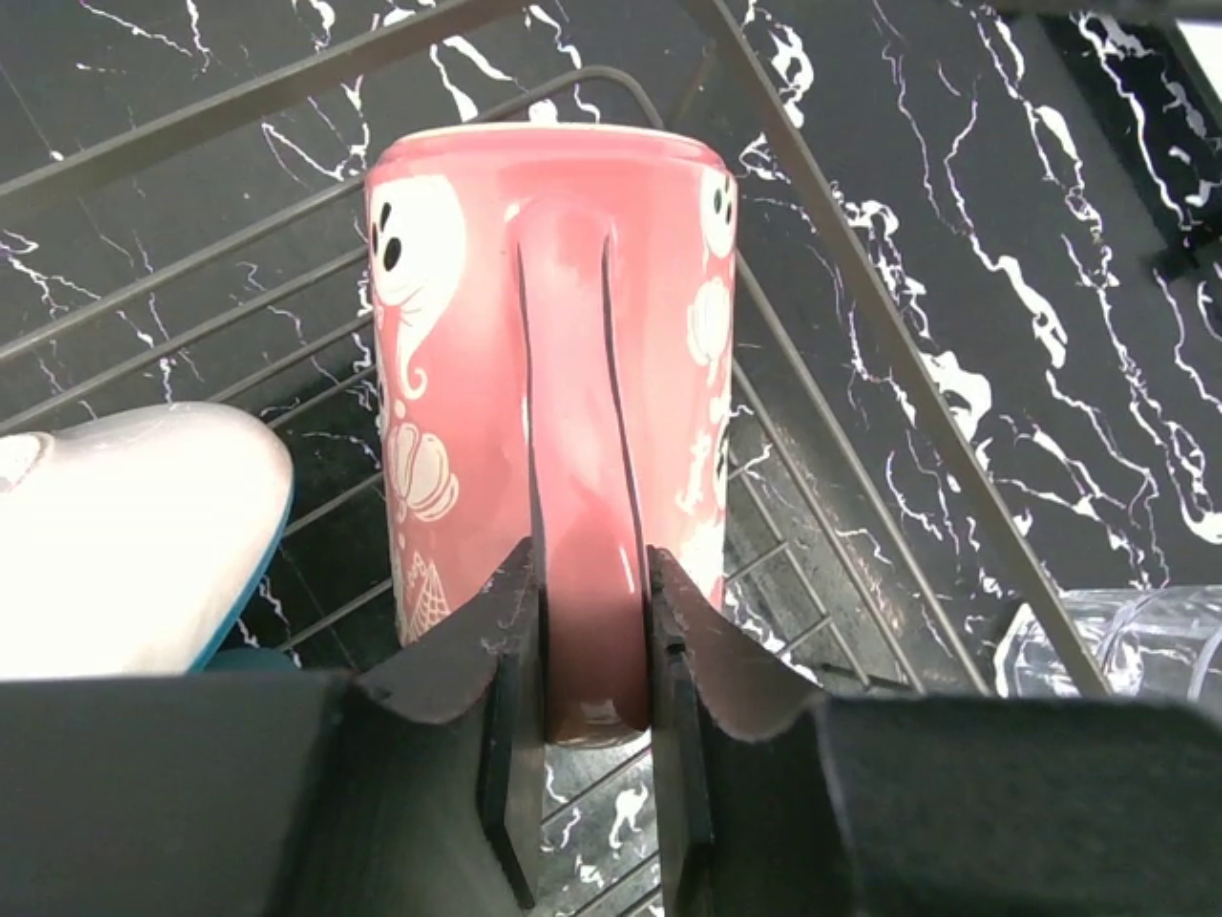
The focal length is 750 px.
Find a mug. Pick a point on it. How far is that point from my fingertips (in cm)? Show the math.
Where the fingertips would meet: at (604, 562), depth ≈ 14.9 cm
Mug: at (554, 258), depth ≈ 12.8 cm
Forward = object depth - fingertip depth = 12.8 - 14.9 = -2.1 cm
Right of the fingertips ≈ -0.8 cm
Down from the fingertips ≈ -5.5 cm
Straight-line distance = sqrt(forward^2 + right^2 + down^2) = sqrt((-2.1)^2 + (-0.8)^2 + (-5.5)^2) = 5.9 cm
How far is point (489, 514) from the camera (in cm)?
15.3
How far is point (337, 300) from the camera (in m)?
0.257
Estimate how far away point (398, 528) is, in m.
0.169
